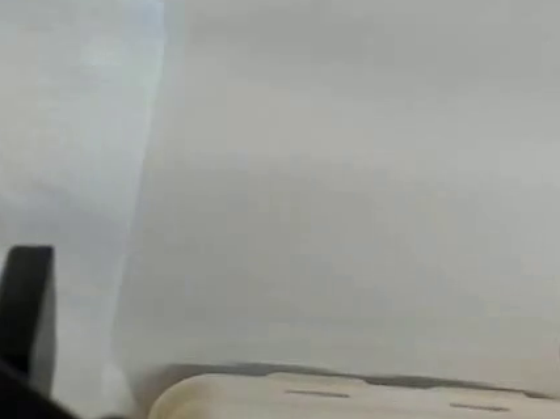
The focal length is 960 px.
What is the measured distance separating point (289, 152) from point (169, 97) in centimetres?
6.2

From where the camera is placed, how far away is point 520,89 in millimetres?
445

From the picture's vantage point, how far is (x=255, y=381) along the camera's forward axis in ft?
1.648

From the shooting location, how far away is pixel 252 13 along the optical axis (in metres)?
0.405

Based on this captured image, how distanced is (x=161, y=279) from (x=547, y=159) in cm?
18.9

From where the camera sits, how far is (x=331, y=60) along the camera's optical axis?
42.2 centimetres

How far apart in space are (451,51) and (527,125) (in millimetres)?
55

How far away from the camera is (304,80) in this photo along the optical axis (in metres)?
0.426

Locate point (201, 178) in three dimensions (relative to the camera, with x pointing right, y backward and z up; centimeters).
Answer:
(-3.7, -44.5, 1.4)

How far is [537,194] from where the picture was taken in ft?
1.570

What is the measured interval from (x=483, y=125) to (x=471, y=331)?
0.122 m

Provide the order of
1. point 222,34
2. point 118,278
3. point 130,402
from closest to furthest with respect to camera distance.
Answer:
point 222,34
point 118,278
point 130,402

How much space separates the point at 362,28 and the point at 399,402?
0.206 metres

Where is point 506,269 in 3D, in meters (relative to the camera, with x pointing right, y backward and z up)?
(0.110, -0.501, -0.029)

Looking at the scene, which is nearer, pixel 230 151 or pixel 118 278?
pixel 230 151

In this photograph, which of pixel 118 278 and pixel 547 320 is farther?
pixel 547 320

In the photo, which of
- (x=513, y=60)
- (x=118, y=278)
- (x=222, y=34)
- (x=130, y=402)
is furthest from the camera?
(x=130, y=402)

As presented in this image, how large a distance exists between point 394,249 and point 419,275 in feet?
0.072

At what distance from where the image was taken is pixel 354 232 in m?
0.474

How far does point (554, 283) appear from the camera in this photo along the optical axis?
20.07 inches

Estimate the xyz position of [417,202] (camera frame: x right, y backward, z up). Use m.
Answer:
(0.063, -0.470, 0.004)

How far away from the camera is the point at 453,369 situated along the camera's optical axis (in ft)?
1.749
